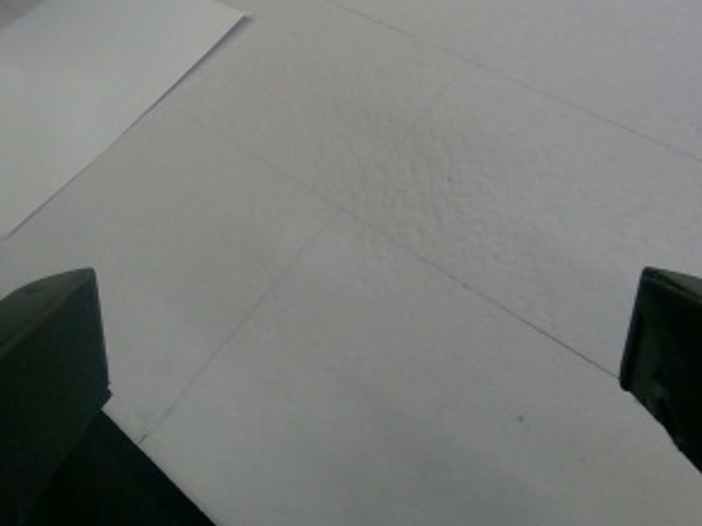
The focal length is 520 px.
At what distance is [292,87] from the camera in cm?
22.7

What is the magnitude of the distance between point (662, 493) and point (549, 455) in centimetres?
3.0

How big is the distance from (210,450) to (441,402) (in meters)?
0.074

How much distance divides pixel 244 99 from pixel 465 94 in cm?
9.5

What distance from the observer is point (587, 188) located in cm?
19.7

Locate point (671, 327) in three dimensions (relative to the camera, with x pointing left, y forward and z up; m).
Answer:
(-0.048, 0.083, -0.010)

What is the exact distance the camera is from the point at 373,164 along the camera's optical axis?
0.207m

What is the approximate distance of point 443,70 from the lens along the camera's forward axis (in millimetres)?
227

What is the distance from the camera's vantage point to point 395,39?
23.7cm

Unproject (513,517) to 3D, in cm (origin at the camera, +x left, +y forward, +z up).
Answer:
(-4.5, 15.1, -7.2)

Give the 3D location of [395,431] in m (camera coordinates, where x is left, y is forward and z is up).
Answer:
(-0.013, 0.163, -0.052)

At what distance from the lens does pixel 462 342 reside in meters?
0.174

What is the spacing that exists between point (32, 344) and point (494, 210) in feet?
0.532

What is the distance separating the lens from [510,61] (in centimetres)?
22.7

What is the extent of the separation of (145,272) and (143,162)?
0.173ft

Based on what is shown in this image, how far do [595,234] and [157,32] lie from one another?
0.217 metres

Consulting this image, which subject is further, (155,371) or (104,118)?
(104,118)

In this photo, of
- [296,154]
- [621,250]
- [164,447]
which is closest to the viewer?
[164,447]

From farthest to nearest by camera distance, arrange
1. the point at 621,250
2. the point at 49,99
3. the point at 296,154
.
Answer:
1. the point at 49,99
2. the point at 296,154
3. the point at 621,250

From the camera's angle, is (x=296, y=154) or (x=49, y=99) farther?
(x=49, y=99)

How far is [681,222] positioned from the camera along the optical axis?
0.622 feet

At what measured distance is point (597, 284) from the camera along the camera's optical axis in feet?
0.592

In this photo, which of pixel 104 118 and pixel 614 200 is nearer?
pixel 614 200
